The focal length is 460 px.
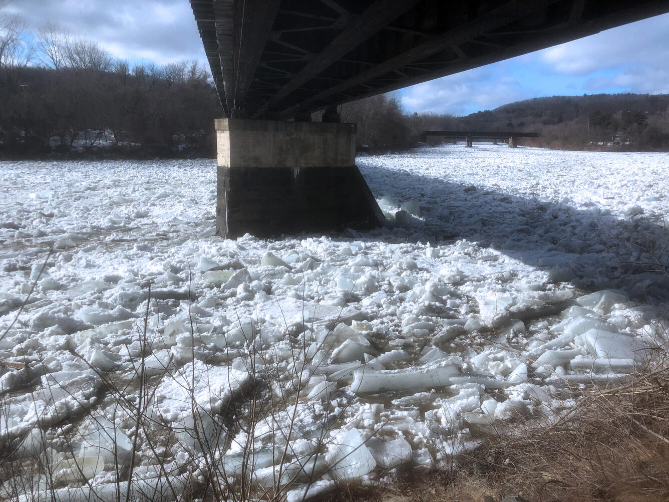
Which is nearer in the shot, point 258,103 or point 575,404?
point 575,404

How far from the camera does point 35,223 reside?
12219 mm

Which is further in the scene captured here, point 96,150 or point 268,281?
point 96,150

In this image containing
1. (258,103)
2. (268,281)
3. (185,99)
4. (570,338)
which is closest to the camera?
(570,338)

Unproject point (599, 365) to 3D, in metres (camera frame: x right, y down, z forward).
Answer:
(2.90, 1.25, 5.07)

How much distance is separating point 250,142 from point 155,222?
143 inches

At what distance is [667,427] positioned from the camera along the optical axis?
2.90 meters

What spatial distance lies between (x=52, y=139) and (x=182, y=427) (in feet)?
120

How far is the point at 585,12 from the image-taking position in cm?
501

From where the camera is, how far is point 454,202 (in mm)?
15703

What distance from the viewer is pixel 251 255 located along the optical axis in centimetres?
982

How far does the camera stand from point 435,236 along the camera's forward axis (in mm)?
11625

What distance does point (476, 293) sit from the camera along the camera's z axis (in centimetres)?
761

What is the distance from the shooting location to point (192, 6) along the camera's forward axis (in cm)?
541

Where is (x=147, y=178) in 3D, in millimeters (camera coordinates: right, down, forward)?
(-8880, -3459, 22016)

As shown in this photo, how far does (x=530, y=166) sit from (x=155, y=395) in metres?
23.3

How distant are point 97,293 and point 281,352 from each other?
3549 mm

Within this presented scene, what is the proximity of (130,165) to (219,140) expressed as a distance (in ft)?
61.0

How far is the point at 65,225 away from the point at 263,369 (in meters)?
9.77

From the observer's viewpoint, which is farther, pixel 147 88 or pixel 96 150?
pixel 147 88

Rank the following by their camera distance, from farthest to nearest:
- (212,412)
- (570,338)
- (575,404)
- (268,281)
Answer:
(268,281)
(570,338)
(575,404)
(212,412)

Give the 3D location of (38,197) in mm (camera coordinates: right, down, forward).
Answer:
(-10061, -1811, 15750)

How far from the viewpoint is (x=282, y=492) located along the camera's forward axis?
92.2 inches
